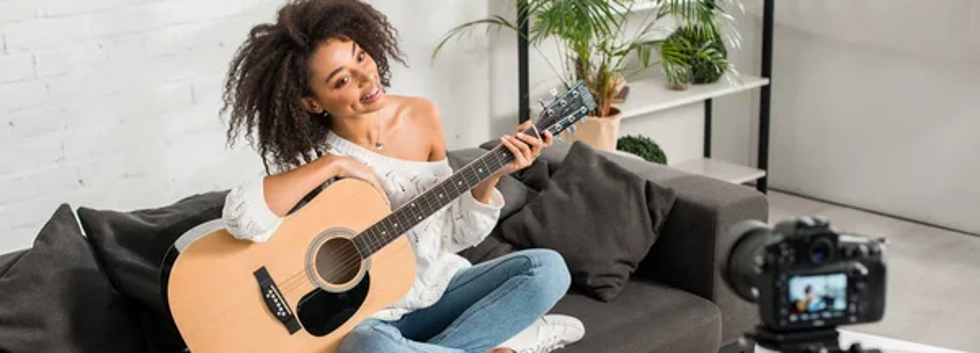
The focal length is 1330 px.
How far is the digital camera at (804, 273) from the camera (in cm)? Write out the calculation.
Endpoints: (726, 271), (887, 271)
Actual size ≈ 17.4 cm
Size in the image = 887 - 726 = 161 px
Depth = focal length * actual size / size in the image = 1330 * 17.4 / 161 = 143.7 cm
